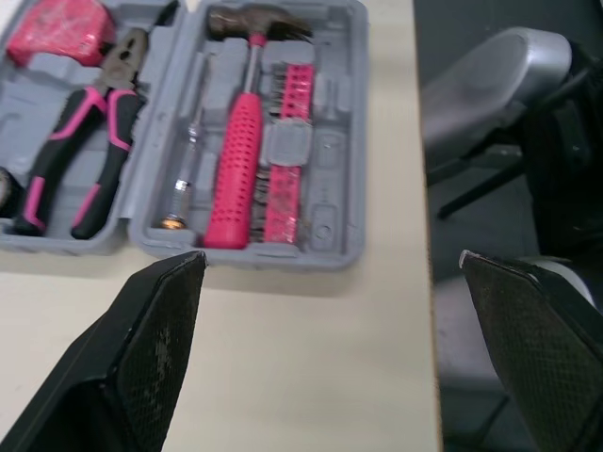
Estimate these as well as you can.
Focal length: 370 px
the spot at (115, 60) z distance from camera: 9.6 inches
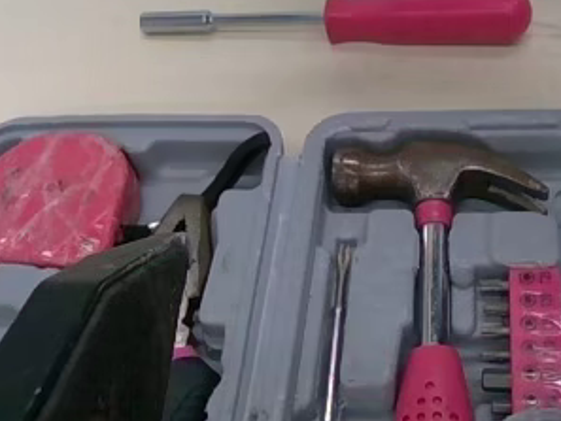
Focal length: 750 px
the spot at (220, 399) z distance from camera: 8.7 inches
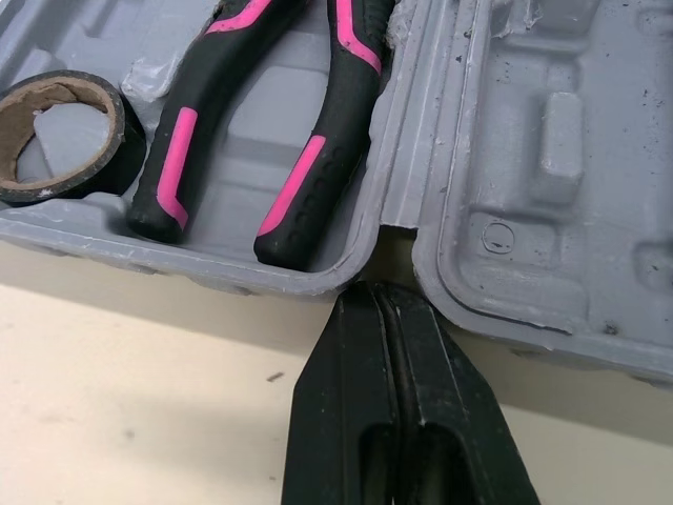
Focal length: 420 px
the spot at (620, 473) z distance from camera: 3.4 inches
